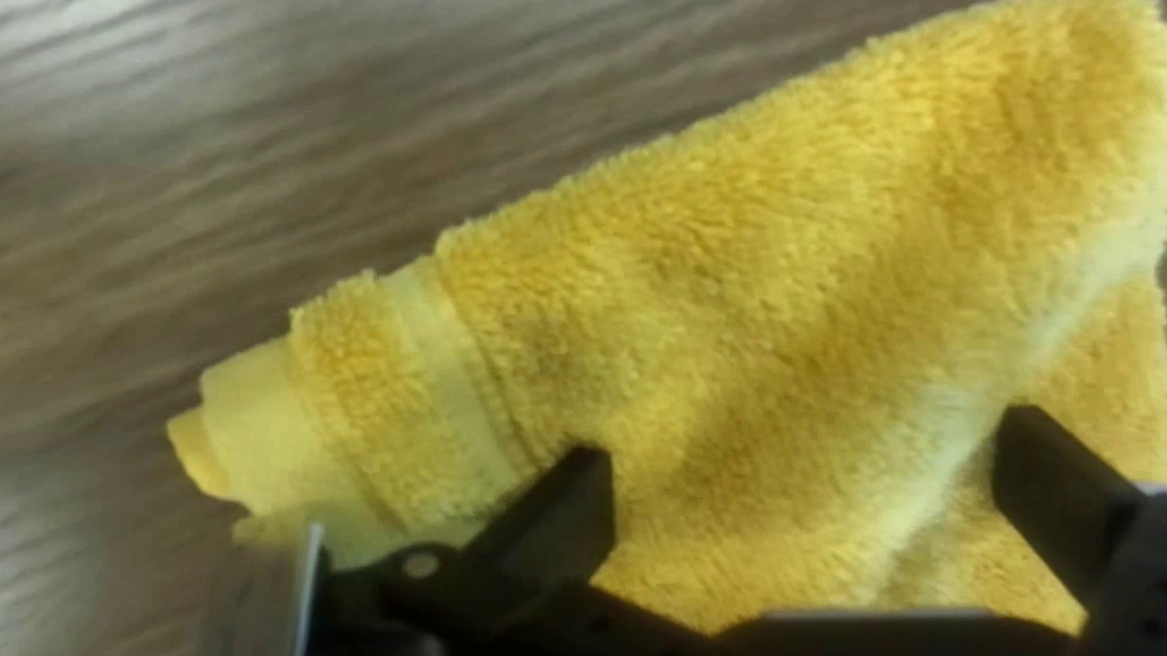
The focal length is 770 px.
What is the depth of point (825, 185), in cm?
12.8
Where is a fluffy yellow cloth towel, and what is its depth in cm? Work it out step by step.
Position in the image: (767, 310)
Edges: (288, 333), (1162, 300)
Span in pixels = √((1162 − 288)² + (333 − 300)²) = 875 px
Actual span ≈ 15.5 cm
Distance = focal length × actual span / span in pixels = 770 × 15.5 / 875 = 13.6 cm
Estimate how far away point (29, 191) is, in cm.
12.3
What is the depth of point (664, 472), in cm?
14.1
